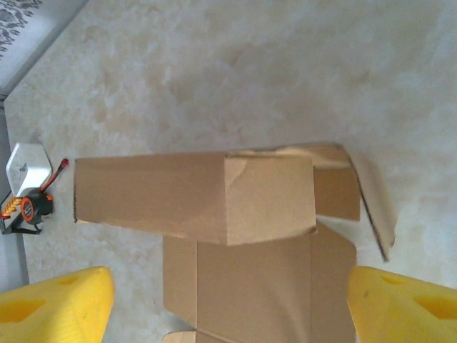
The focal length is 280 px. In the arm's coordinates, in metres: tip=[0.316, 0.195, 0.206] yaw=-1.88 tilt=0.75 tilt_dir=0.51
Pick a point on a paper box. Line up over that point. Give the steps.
Paper box: at (233, 198)
Going straight down, the gripper lands at: (348, 218)
Offset right in the picture ≈ -0.028 m
Offset up in the picture ≈ 0.025 m
Picture right, in the arm's axes = (cos(yaw), sin(yaw)) = (cos(-1.88), sin(-1.88)) = (-0.304, -0.953)
Picture up, in the arm's axes = (-sin(yaw), cos(yaw)) = (0.953, -0.304)
Move = offset right × picture right + offset up × picture up = -0.028 × (-0.304, -0.953) + 0.025 × (0.953, -0.304) = (0.032, 0.019) m
Target = tip + move = (0.316, 0.195) + (0.032, 0.019) = (0.348, 0.214) m
Length of the move = √(0.032² + 0.019²) = 0.037 m
Lined up before the move (within 0.02 m)? 0.037 ≥ 0.02, so no
